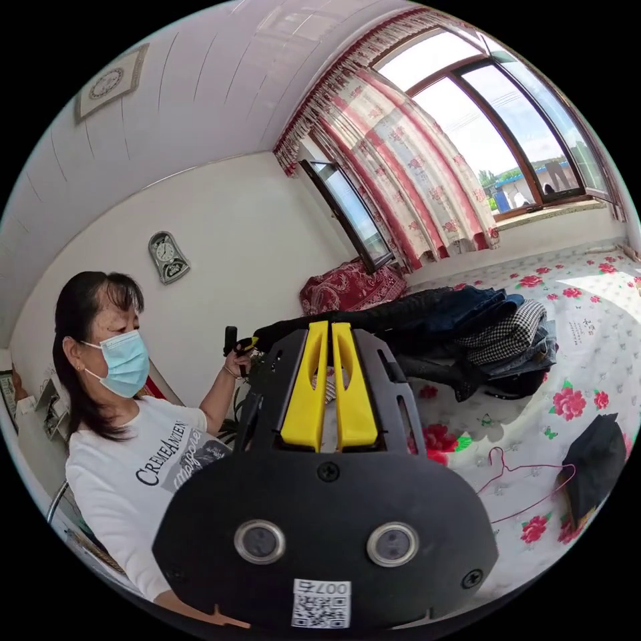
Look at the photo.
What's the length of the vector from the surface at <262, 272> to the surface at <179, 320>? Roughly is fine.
3 feet
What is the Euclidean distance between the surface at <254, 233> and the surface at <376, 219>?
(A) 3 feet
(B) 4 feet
B
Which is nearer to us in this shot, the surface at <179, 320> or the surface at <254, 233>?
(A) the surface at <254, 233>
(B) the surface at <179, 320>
B
